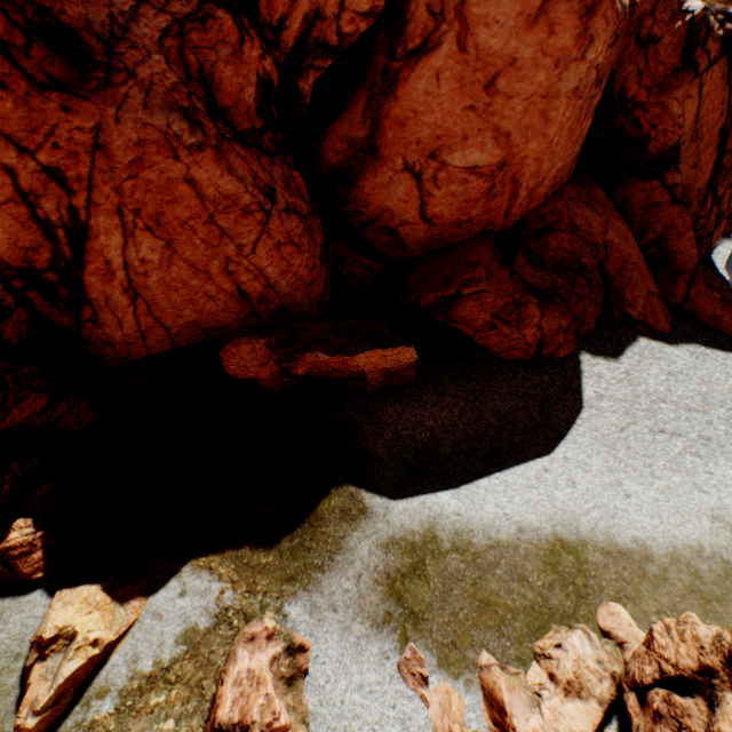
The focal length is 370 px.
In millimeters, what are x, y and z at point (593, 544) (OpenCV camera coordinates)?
(5898, 4650, 9508)

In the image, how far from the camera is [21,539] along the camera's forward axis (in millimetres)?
8281

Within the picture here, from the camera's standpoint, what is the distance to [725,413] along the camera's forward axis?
13828mm

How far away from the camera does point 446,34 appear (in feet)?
42.3

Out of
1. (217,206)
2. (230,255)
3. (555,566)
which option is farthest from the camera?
(230,255)

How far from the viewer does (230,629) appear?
808 centimetres

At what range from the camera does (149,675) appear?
7.42 metres

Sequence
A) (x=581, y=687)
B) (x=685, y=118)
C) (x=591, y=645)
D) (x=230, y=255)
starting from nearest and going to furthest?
(x=581, y=687) < (x=591, y=645) < (x=230, y=255) < (x=685, y=118)

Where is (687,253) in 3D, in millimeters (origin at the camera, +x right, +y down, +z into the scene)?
(16508, -5776, 18766)

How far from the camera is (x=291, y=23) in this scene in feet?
37.3

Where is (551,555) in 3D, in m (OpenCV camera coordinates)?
(4.73, 4.81, 9.30)

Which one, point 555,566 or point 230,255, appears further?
point 230,255

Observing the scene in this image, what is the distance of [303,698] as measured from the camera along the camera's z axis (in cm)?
742

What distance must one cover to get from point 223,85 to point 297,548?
13974 millimetres

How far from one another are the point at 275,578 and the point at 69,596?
14.0 ft

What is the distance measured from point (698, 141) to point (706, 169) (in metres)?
2.62

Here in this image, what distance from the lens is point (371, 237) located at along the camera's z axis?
16.8 metres

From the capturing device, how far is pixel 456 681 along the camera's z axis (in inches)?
306

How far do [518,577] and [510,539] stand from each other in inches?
35.2

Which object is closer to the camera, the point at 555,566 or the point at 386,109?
the point at 555,566

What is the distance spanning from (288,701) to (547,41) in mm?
21050

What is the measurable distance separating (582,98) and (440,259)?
26.5 feet

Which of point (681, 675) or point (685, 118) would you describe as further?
point (685, 118)
